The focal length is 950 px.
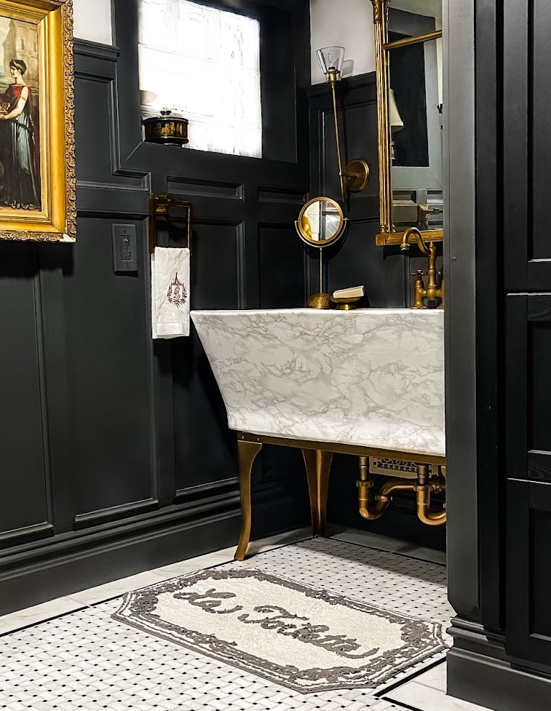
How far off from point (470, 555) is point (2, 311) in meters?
1.75

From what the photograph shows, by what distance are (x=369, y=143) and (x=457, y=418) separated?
1946mm

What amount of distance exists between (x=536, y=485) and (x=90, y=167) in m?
2.00

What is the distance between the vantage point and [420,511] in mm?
3391

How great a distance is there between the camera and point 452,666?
7.92 feet

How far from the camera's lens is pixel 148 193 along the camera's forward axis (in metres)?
3.59

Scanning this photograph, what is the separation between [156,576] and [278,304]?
4.23ft

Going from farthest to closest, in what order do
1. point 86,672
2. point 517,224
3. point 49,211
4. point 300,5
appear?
1. point 300,5
2. point 49,211
3. point 86,672
4. point 517,224

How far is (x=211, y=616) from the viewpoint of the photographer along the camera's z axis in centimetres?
304

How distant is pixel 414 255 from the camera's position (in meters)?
3.85

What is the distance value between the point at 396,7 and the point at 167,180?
1.16 metres

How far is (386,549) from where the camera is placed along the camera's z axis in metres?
3.87

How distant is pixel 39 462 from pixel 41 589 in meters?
0.44

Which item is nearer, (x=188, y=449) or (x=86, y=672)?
(x=86, y=672)

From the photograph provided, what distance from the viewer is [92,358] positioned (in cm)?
345

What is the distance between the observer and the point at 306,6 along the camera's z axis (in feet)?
13.7

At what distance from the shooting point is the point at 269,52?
13.7 feet

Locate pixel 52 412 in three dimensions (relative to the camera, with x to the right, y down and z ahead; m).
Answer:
(-0.79, 0.20, 3.32)

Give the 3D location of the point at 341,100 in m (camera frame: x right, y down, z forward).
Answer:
(0.28, -1.08, 4.08)

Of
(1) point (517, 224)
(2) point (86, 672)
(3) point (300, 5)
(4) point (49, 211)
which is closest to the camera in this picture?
(1) point (517, 224)

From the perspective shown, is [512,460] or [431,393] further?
[431,393]

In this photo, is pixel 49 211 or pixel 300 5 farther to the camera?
pixel 300 5

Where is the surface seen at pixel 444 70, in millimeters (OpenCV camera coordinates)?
(406, -685, 2320)
